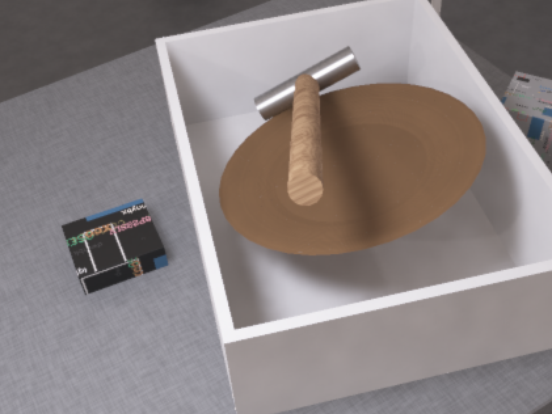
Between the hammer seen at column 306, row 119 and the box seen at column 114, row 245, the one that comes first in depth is the hammer.
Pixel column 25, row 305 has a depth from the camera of 28.0 inches.
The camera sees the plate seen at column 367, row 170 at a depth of 26.9 inches.
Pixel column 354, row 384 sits 24.3 inches from the camera.
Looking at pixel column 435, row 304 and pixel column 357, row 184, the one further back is pixel column 357, row 184.
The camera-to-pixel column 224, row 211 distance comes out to 26.7 inches.
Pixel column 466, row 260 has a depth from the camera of 28.4 inches.
